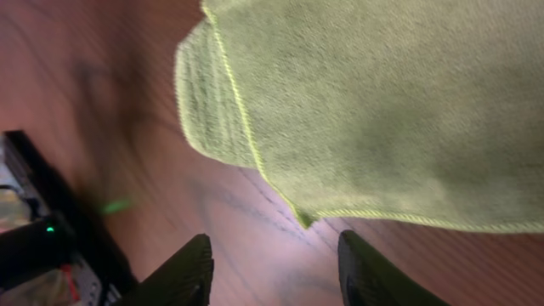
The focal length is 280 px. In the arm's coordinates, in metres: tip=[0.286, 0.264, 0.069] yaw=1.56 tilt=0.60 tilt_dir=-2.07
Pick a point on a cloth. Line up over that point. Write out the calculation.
Cloth: at (369, 98)
Where the gripper would land: (333, 198)
Offset right in the image ≈ 0.017 m
Offset up in the image ≈ 0.054 m
Image right, in the arm's axes = (cos(yaw), sin(yaw)) = (cos(1.56), sin(1.56)) = (0.011, 1.000)
Image up, in the arm's axes = (-sin(yaw), cos(yaw)) = (-1.000, 0.011)
Move = offset right × image right + offset up × image up = 0.017 × (0.011, 1.000) + 0.054 × (-1.000, 0.011) = (-0.054, 0.018) m
Target = tip + move = (0.286, 0.264) + (-0.054, 0.018) = (0.232, 0.282) m
Distance to move = √((-0.054)² + 0.018²) = 0.057 m
Lined up already (within 0.02 m)? 0.057 ≥ 0.02, so no
